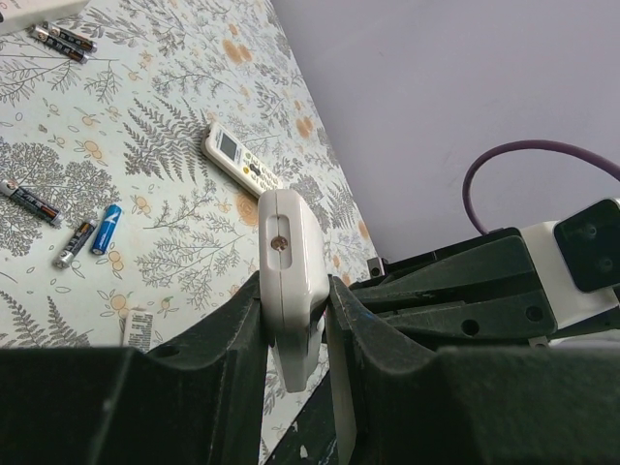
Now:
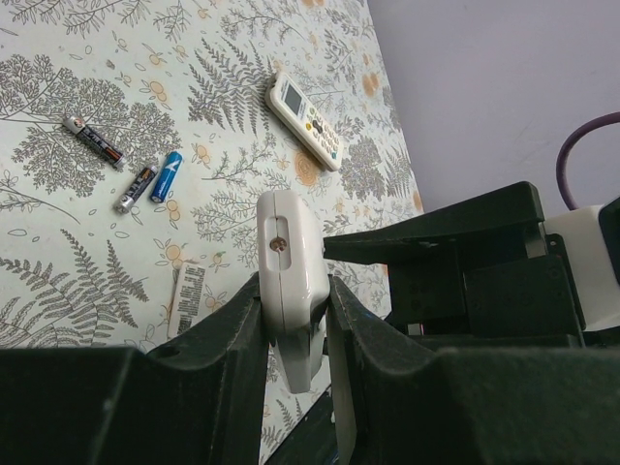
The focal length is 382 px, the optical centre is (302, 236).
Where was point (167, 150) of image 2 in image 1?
[105, 204]
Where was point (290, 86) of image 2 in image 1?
[224, 135]
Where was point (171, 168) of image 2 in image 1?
[111, 220]
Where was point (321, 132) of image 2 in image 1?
[259, 174]
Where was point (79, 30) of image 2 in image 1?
[9, 99]
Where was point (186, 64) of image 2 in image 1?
[120, 123]
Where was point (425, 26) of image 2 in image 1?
[349, 72]
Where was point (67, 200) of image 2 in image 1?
[2, 260]
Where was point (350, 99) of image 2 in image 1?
[286, 142]
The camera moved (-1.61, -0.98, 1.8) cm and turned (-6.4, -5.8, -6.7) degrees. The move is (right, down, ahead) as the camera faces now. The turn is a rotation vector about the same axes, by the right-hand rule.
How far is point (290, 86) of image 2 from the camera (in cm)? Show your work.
Same point in image 1: (224, 135)
Lens distortion: small
Corrected for the turn = (224, 135) rotated by (6.4, 5.8, 6.7) degrees = (276, 83)
Shift in x = 276 − 290 = -14 px
Pixels from centre = 276 − 302 = -26 px
Depth = (focal length × move right − pixels from centre × move ahead) ÷ shift = (382 × (-1.61) − (-26) × 1.8) ÷ (-14) = (-615.02 − (-46.8)) ÷ (-14) = -568.22 ÷ (-14) = 40.6 cm
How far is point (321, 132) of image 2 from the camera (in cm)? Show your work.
Same point in image 1: (259, 174)
Lens distortion: small
Corrected for the turn = (259, 174) rotated by (6.4, 5.8, 6.7) degrees = (307, 127)
Shift in x = 307 − 321 = -14 px
Pixels from centre = 307 − 302 = 5 px
Depth = (focal length × move right − pixels from centre × move ahead) ÷ shift = (382 × (-1.61) − 5 × 1.8) ÷ (-14) = (-615.02 − 9) ÷ (-14) = -624.02 ÷ (-14) = 44.6 cm
